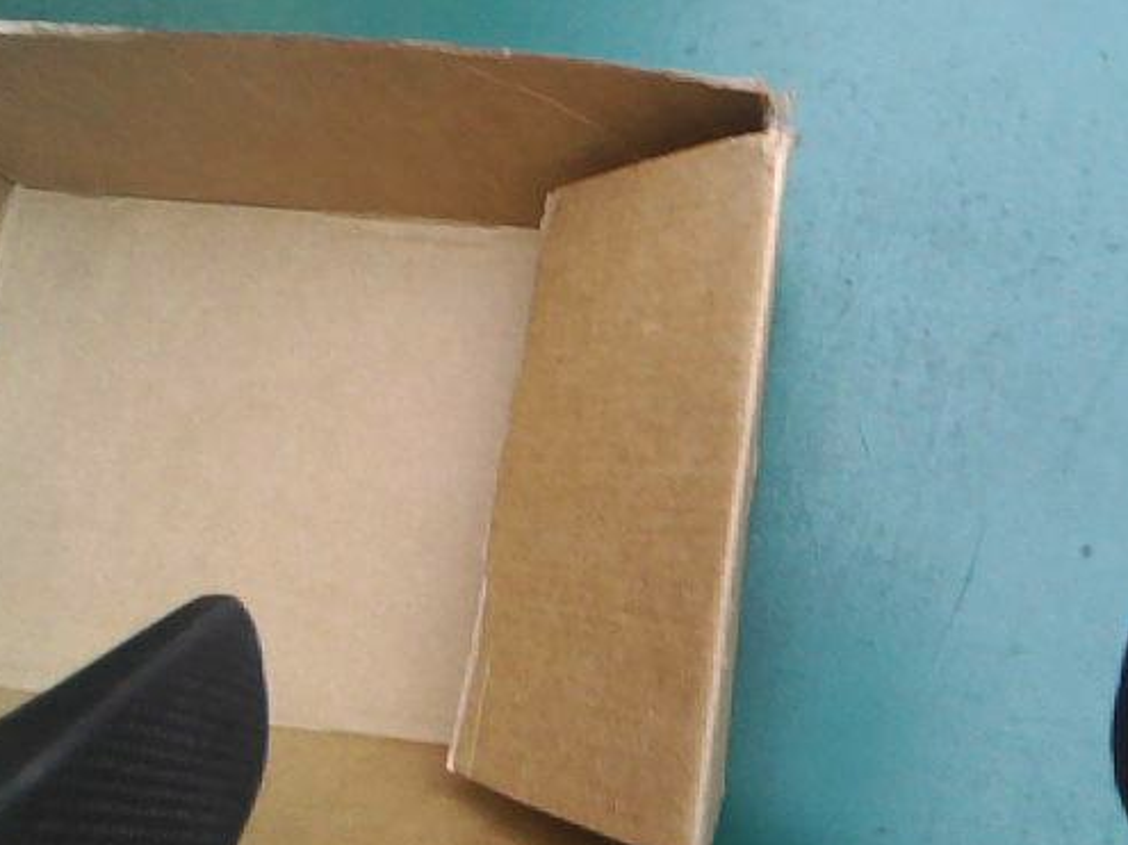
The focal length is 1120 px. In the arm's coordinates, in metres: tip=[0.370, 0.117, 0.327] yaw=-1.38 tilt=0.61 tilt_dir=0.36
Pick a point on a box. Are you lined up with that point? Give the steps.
Box: at (370, 340)
Spot straight below the gripper: (759, 660)
Gap right in the image ≈ -0.136 m
Gap up in the image ≈ 0.105 m
Image right, in the arm's axes = (cos(yaw), sin(yaw)) = (cos(-1.38), sin(-1.38)) = (0.190, -0.982)
Image up, in the arm's axes = (-sin(yaw), cos(yaw)) = (0.982, 0.190)
Move = gap right × image right + gap up × image up = -0.136 × (0.190, -0.982) + 0.105 × (0.982, 0.190) = (0.077, 0.154) m
Goal = tip + move = (0.370, 0.117) + (0.077, 0.154) = (0.447, 0.271) m
Length of the move = √(0.077² + 0.154²) = 0.172 m
Lined up (within 0.02 m)? 0.172 ≥ 0.02, so no
